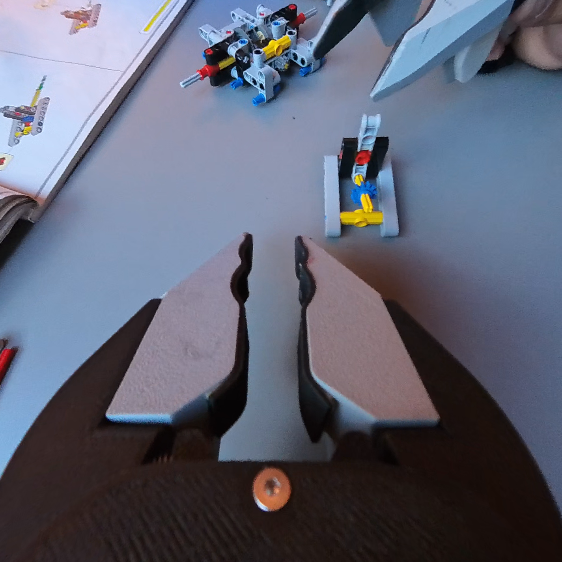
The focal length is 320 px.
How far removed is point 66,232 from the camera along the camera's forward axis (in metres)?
0.20

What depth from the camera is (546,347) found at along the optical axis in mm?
158

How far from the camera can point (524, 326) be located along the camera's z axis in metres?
0.16

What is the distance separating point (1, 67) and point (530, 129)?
1.335ft

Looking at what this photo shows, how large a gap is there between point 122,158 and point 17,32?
0.19 m

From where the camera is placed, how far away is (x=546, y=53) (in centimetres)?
21.0

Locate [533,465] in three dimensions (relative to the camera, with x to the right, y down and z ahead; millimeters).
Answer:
(45, 32, 59)

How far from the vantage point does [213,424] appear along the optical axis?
72 mm

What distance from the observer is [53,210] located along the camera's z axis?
20.2 cm

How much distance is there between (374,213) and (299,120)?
0.10 m

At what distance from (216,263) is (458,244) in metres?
0.14

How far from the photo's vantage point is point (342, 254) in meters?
0.18

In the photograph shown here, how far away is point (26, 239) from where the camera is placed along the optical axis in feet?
0.64

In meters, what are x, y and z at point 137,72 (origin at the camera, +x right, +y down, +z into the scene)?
(-0.115, -0.168, 0.244)

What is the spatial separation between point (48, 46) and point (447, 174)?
340 mm

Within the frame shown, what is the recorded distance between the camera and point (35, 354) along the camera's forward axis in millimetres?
168

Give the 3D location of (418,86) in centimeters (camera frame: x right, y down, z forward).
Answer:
(10.1, -14.5, 22.9)
